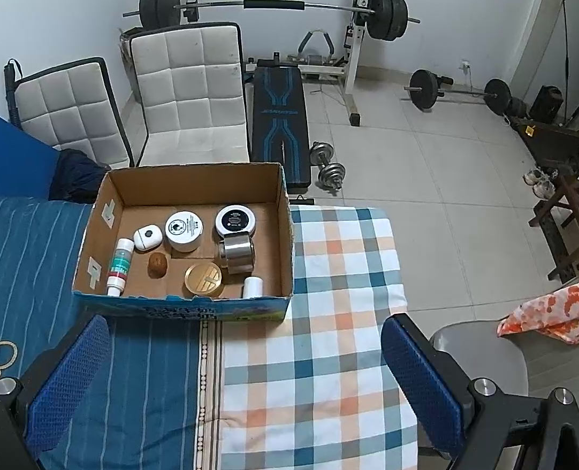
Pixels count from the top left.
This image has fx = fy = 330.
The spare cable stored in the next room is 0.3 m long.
Can you tell me which is farther away, the checked cover seen at (316, 393) or the grey stool seen at (482, 361)? the grey stool
Quick one: depth of point (345, 299)? 0.553 m
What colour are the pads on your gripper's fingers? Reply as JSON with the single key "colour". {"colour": "blue"}
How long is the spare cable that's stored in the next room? The spare cable is 0.3 m long.
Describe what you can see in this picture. An open cardboard box holding several small containers and other items sits on cloth-covered surfaces between your gripper's fingers, with padded chairs and weightlifting equipment on a tiled floor behind it.
Using depth, how far is point (142, 395) from the grey stool seen at (482, 361)? 0.857 m
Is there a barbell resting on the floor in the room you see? Yes, there is.
Relative to point (276, 454), how far back does point (347, 356) sit? 0.091 m
